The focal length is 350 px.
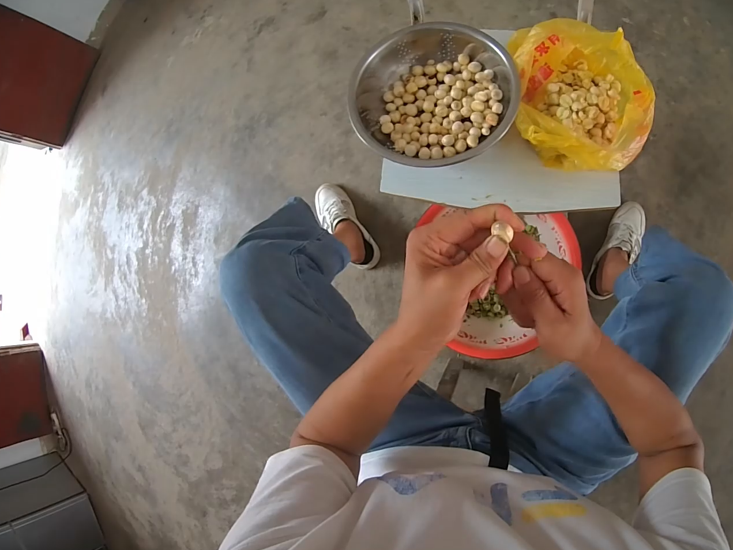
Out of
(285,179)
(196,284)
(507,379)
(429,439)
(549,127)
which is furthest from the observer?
(196,284)

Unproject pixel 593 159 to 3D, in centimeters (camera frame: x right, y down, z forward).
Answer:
(25.6, -13.5, 33.0)

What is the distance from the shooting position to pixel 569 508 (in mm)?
208

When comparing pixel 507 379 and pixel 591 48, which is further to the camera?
pixel 507 379

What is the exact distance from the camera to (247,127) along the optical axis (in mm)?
967

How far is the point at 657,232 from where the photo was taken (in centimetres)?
41.4

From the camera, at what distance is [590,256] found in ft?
2.115

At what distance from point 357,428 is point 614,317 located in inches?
13.68

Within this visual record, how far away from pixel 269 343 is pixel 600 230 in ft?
2.255

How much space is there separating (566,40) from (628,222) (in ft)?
1.458

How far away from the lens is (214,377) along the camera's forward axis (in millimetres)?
997

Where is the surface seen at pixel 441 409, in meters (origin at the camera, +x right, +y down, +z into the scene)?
(0.100, 0.187, 0.457)

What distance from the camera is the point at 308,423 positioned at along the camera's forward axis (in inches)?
13.27

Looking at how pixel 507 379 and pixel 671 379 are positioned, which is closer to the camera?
pixel 671 379

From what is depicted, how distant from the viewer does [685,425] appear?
0.717 ft

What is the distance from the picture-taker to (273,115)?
93.4 cm

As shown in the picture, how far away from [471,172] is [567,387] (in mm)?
314

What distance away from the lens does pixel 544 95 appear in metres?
0.369

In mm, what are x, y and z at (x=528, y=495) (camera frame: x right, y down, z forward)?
(134, 196, 242)

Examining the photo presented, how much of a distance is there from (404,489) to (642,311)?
0.328 meters

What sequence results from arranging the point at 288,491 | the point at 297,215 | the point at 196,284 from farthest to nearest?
the point at 196,284 > the point at 297,215 > the point at 288,491

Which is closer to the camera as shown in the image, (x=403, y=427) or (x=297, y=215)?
(x=403, y=427)

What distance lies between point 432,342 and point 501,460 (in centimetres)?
20.2
